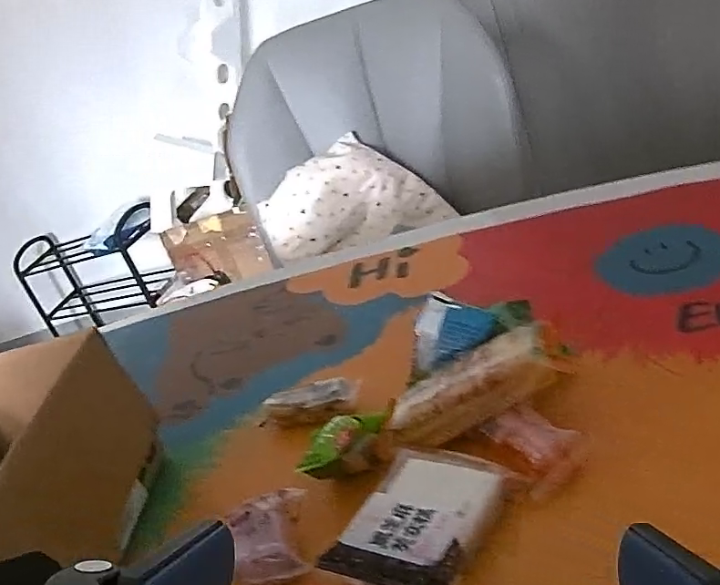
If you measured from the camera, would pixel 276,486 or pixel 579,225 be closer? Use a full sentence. Between pixel 276,486 and pixel 579,225, the one more in the foreground is pixel 276,486.
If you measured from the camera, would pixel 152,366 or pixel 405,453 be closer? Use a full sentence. Between pixel 152,366 and pixel 405,453, the one more in the foreground is pixel 405,453.
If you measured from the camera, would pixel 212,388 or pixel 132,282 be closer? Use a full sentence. Between pixel 212,388 and pixel 132,282, the one more in the foreground is pixel 212,388.
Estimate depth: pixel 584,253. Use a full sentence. Pixel 584,253 has a depth from the camera of 0.457 metres.
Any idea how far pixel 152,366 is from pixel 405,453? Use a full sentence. Going straight from pixel 152,366 to pixel 405,453 covers 0.308 metres.
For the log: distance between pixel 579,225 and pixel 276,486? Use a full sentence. distance from pixel 579,225 to pixel 276,486 is roughly 0.294 metres
